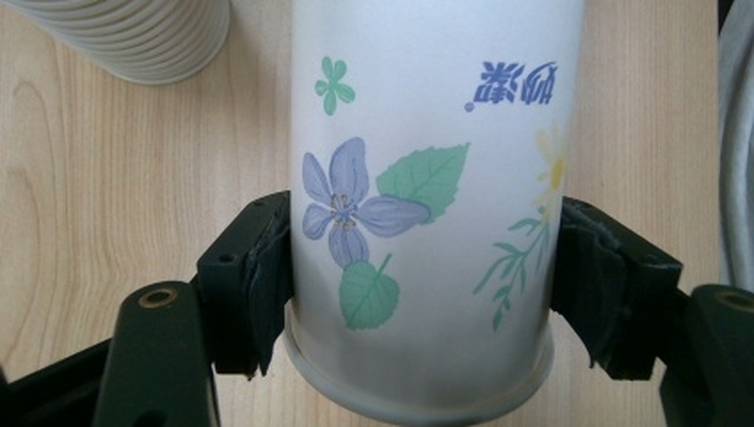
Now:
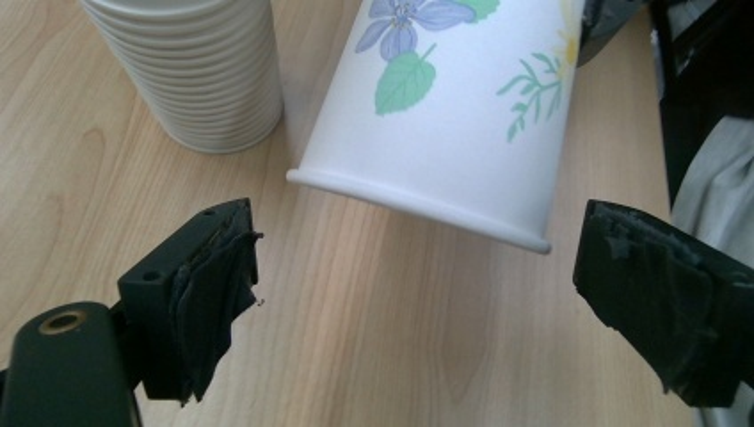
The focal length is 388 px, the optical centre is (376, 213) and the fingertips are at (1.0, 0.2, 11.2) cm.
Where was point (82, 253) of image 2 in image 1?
[70, 225]
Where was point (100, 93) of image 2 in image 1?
[8, 34]
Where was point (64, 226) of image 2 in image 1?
[40, 201]
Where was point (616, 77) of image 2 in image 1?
out of view
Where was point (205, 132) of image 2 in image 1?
[152, 64]
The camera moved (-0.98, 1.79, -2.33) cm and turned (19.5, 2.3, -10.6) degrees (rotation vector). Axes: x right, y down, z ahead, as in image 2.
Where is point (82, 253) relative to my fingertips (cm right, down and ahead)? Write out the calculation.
Match in image 1: (70, 225)
Lens distortion: small
Corrected for the turn = (70, 225) rotated by (-19.5, -2.3, 10.6) degrees = (19, 301)
Disparity in x = 19 - 82 = -63 px
Pixels from centre = 19 - 376 = -357 px
Depth = (focal length · move right - pixels from centre · move ahead) / disparity = (388 · (-0.98) - (-357) · (-2.33)) / (-63) = (-380.24 - 831.81) / (-63) = -1212.05 / (-63) = 19.2 cm
Right of the camera ≈ -14.7 cm
Down from the camera ≈ 2.0 cm
Offset = (right, down, depth) - fingertips = (-14.7, 2.0, 19.2) - (1.0, 0.2, 11.2) = (-15.7, 1.8, 8.0) cm
Would closing now pinch that exact spot? no
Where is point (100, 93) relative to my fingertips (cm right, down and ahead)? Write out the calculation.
Match in image 1: (8, 34)
Lens distortion: small
Corrected for the turn = (8, 34) rotated by (-19.5, -2.3, 10.6) degrees = (48, 115)
Disparity in x = 48 - 100 = -52 px
Pixels from centre = 48 - 376 = -328 px
Depth = (focal length · move right - pixels from centre · move ahead) / disparity = (388 · (-0.98) - (-328) · (-2.33)) / (-52) = (-380.24 - 764.24) / (-52) = -1144.48 / (-52) = 22.0 cm
Right of the camera ≈ -15.9 cm
Down from the camera ≈ -6.9 cm
Offset = (right, down, depth) - fingertips = (-15.9, -6.9, 22.0) - (1.0, 0.2, 11.2) = (-16.9, -7.1, 10.8) cm
Would closing now pinch that exact spot? no
